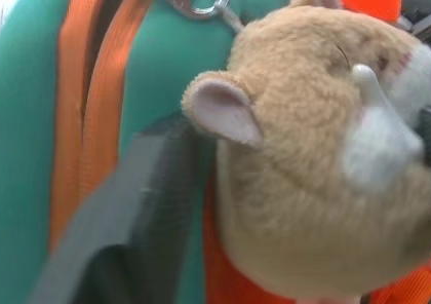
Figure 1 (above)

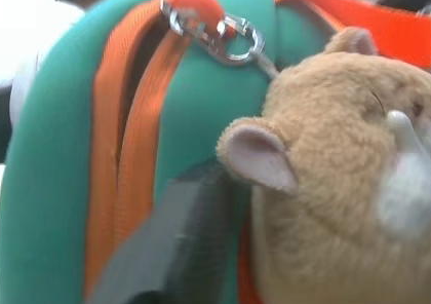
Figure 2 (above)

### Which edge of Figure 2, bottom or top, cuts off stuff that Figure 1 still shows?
bottom

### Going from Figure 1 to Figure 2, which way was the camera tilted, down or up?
up

